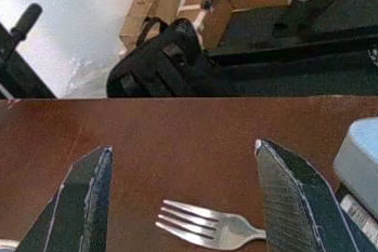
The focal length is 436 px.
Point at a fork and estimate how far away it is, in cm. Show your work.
Pixel: (212, 226)
Edge pixels: (206, 248), (215, 210)
Apparent span = √((215 - 206)² + (248 - 210)²) = 39 px
Actual span ≈ 2.3 cm
Distance from the camera = focal length · actual span / apparent span = 436 · 2.3 / 39 = 25.7 cm
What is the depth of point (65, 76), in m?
1.102
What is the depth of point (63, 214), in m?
0.081
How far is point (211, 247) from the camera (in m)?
0.246
